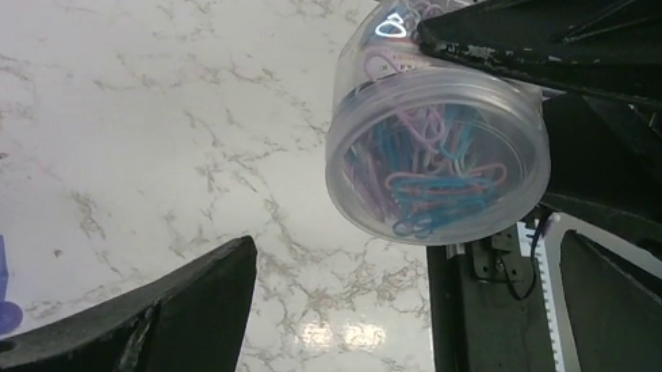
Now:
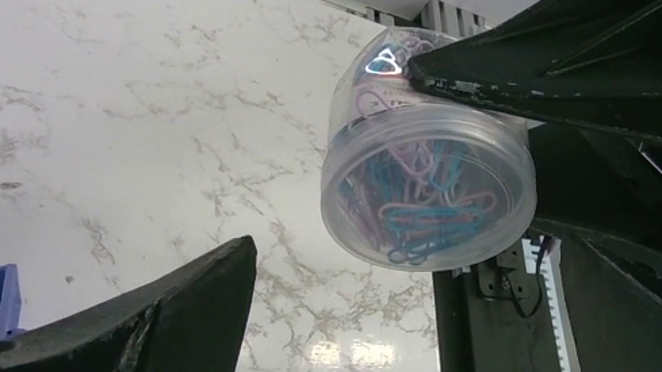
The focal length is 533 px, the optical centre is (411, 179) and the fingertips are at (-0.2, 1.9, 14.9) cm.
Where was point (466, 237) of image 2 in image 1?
[474, 210]
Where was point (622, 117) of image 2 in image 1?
[642, 85]
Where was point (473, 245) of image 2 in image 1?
[480, 219]
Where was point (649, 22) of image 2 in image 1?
out of view
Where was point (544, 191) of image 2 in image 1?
[557, 163]
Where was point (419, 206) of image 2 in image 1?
[428, 176]
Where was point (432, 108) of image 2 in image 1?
[444, 72]
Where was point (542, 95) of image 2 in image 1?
[559, 61]
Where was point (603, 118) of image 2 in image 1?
[622, 86]
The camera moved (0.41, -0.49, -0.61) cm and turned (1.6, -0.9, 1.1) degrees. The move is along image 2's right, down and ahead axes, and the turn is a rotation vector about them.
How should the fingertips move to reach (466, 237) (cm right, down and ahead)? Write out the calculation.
In image 1: (474, 210)
Lens distortion: small
Corrected for the turn = (474, 210) rotated by (-1.6, 0.9, -1.1) degrees = (483, 224)
Disparity in x = 483 - 466 = 17 px
Pixels from centre = 483 - 411 = 72 px
Depth = (focal length × move right - pixels from centre × move ahead) / disparity = (533 × 0.41 - 72 × (-0.61)) / 17 = (218.53 - (-43.92)) / 17 = 262.45 / 17 = 15.4 cm
Right of the camera = (x - centre x) × depth / focal length = (466 - 411) × 15.4 / 533 = 1.6 cm
Down from the camera = (y - centre y) × depth / focal length = (237 - 179) × 15.4 / 533 = 1.7 cm
Offset = (right, down, depth) - fingertips = (1.6, 1.7, 15.4) - (-0.2, 1.9, 14.9) = (1.8, -0.2, 0.5) cm
Between the fingers? yes
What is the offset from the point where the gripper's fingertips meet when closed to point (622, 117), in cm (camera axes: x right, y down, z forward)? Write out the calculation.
In image 1: (642, 85)
Lens distortion: small
Corrected for the turn = (642, 85) rotated by (-1.6, 0.9, -1.1) degrees = (649, 95)
Disparity in x = 649 - 622 = 27 px
Pixels from centre = 649 - 411 = 238 px
Depth = (focal length × move right - pixels from centre × move ahead) / disparity = (533 × 0.41 - 238 × (-0.61)) / 27 = (218.53 - (-145.18)) / 27 = 363.71 / 27 = 13.5 cm
Right of the camera = (x - centre x) × depth / focal length = (622 - 411) × 13.5 / 533 = 5.3 cm
Down from the camera = (y - centre y) × depth / focal length = (117 - 179) × 13.5 / 533 = -1.6 cm
Offset = (right, down, depth) - fingertips = (5.3, -1.6, 13.5) - (-0.2, 1.9, 14.9) = (5.5, -3.5, -1.4) cm
Between the fingers? no
